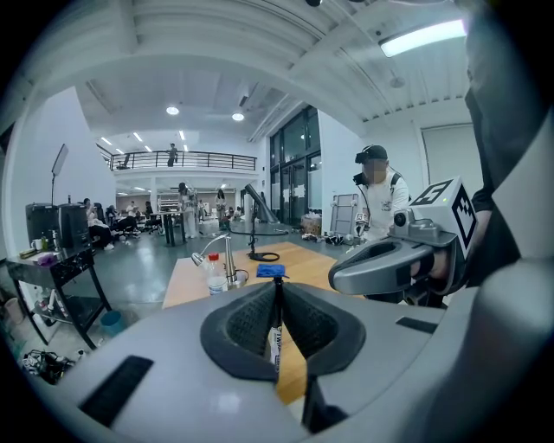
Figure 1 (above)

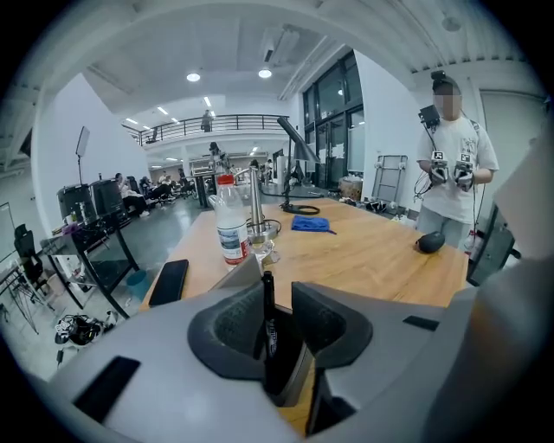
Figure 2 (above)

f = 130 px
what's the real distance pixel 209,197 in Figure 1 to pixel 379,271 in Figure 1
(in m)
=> About 6.04 metres
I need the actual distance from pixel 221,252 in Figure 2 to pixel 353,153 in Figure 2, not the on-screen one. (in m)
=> About 4.11 metres
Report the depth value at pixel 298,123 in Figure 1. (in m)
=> About 4.21 metres
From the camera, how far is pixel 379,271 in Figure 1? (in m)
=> About 0.10 metres
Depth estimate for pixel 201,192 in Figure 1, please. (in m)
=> About 5.07 metres
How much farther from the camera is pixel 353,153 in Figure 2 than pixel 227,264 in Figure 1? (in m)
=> 2.55 metres
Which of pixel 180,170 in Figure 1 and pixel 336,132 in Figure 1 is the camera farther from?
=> Pixel 180,170 in Figure 1
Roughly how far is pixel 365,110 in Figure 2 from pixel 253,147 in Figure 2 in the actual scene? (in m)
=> About 4.35 metres
